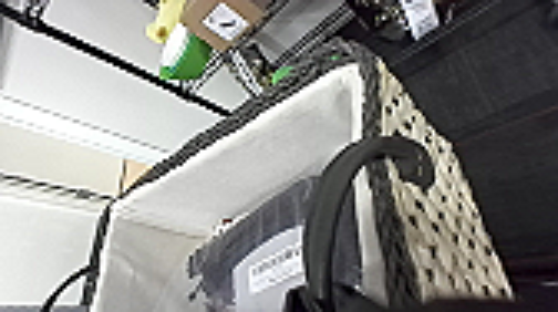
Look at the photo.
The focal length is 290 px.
I need to know if the point at (41, 54) is closer than 0.5 m to the camera.
(A) Yes
(B) No
Answer: B
Is it the case that the point at (240, 144) lies farther from the camera than the point at (48, 54)?
(A) No
(B) Yes
Answer: A
What's the 3D distance the point at (48, 54) to the point at (41, 54)?
(A) 0.014 m
(B) 0.024 m
Answer: A
